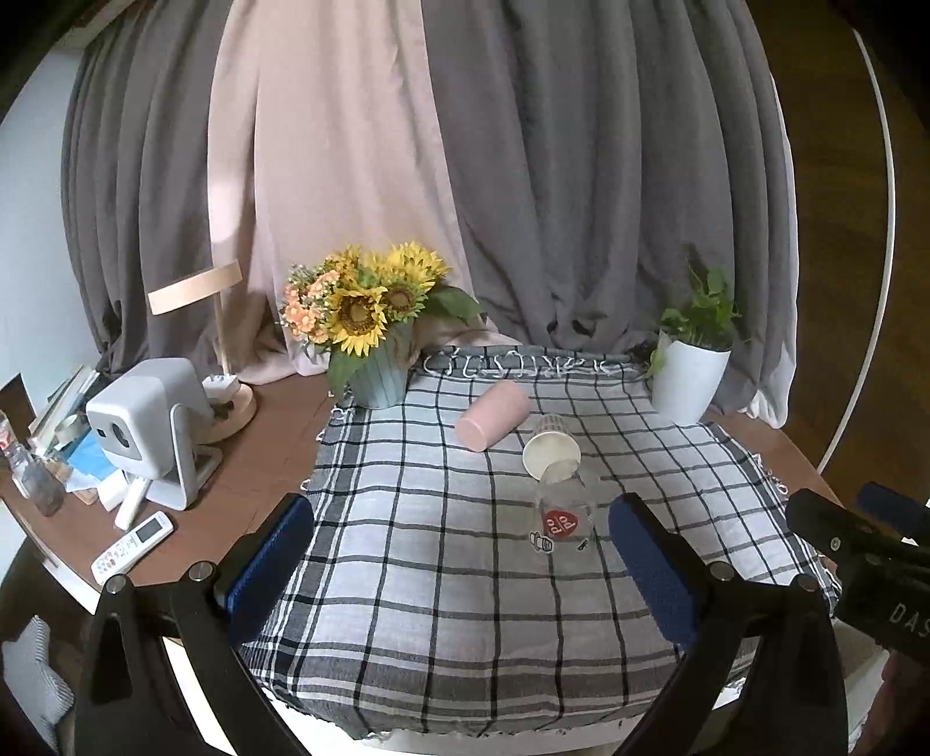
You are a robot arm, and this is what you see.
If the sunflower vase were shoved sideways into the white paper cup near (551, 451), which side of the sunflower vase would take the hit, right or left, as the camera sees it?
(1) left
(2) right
2
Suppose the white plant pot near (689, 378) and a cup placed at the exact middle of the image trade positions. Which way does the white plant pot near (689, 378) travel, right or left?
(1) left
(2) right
1
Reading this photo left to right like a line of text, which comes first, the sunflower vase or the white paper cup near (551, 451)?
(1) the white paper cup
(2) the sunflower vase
2
